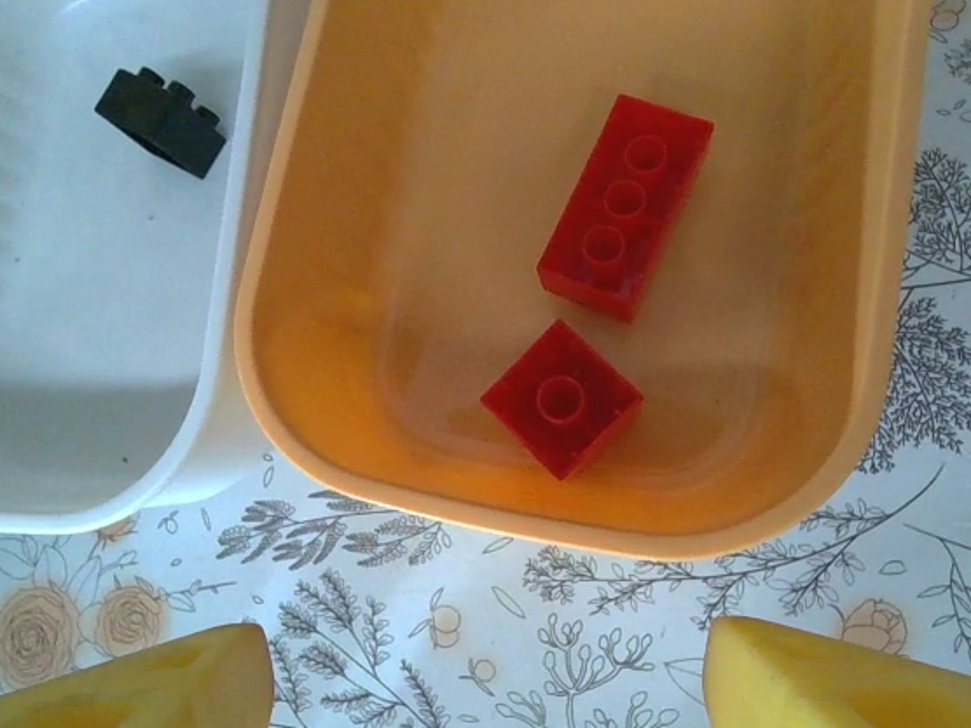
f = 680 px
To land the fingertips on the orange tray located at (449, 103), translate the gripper 1.1 cm to the left, 6.3 cm up and 20.7 cm forward.
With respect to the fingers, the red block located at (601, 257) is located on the right.
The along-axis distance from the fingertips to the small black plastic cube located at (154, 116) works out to 19.6 cm.
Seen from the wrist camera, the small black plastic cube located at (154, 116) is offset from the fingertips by 11.8 cm to the left.
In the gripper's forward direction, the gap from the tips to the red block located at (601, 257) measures 13.9 cm.
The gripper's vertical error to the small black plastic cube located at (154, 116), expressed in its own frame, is 6.0 cm up.
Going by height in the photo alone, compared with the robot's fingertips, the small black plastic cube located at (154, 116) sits higher.
